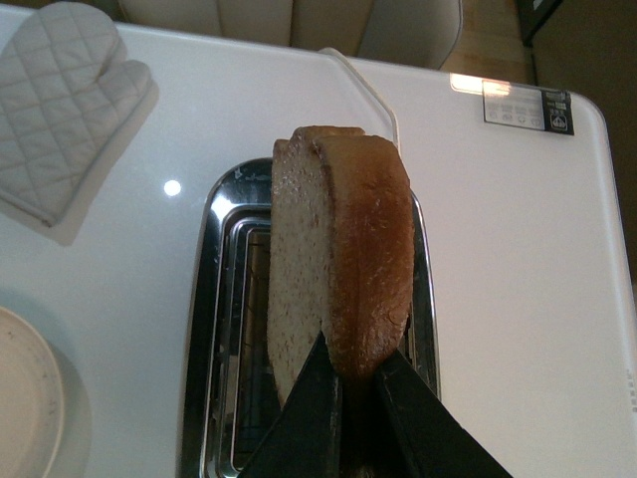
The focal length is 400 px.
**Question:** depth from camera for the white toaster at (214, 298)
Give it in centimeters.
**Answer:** 24.5cm

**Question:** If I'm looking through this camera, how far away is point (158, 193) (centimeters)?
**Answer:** 46.3cm

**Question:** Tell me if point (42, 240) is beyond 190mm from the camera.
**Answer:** yes

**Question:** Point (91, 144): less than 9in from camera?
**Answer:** no

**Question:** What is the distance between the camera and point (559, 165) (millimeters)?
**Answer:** 548mm

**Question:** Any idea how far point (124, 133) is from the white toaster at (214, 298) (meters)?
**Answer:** 0.337m

